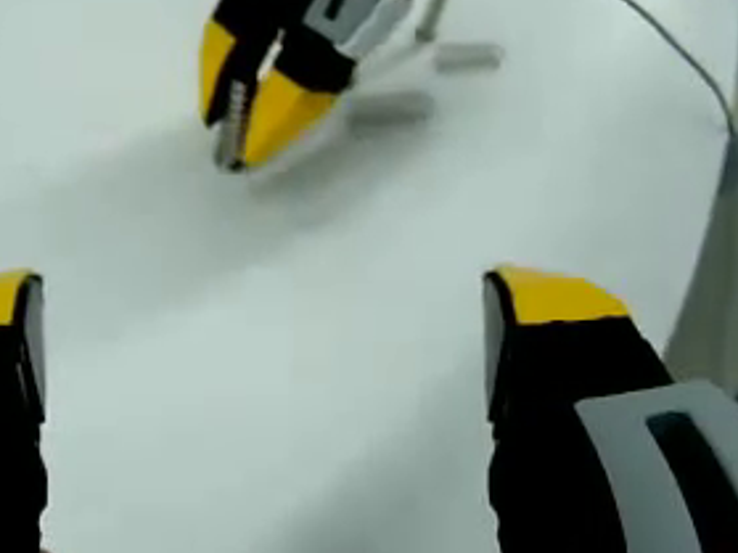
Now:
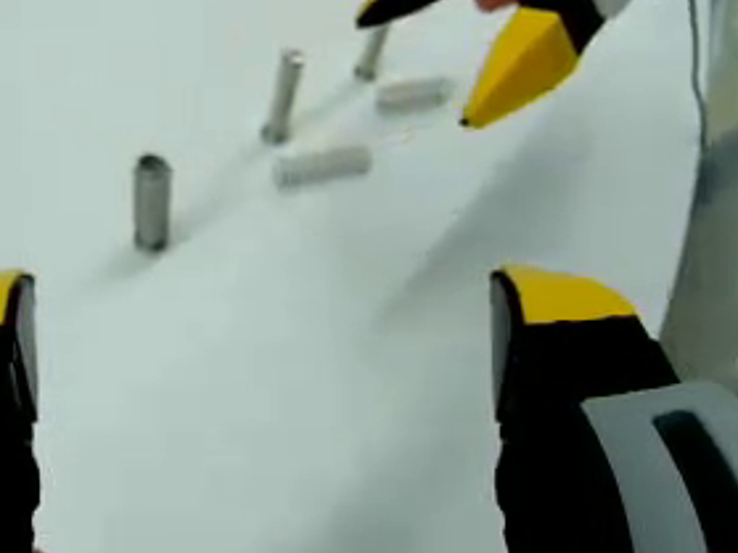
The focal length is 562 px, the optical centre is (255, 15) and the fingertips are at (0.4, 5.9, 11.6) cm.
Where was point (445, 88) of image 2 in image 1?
[498, 51]
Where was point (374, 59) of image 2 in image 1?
[435, 18]
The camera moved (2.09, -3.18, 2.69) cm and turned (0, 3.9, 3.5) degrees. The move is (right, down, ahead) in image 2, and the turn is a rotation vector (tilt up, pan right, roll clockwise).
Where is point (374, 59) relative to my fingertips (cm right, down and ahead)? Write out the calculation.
Match in image 1: (435, 18)
Lens distortion: small
Without the rotation = (435, 18) rotated by (0, -3.9, -3.5) degrees = (394, 8)
Disparity in y = 8 - 59 = -51 px
Pixels from centre = 8 - 15 = -7 px
Depth = (focal length * move down - pixels from centre * move ahead) / disparity = (562 * (-3.18) - (-7) * 2.69) / (-51) = (-1787.16 - (-18.83)) / (-51) = -1768.33 / (-51) = 34.7 cm
Right of the camera ~ 7.5 cm
Down from the camera ~ 2.8 cm
Offset = (right, down, depth) - fingertips = (7.5, 2.8, 34.7) - (0.4, 5.9, 11.6) = (7.1, -3.1, 23.1) cm
Between the fingers? no
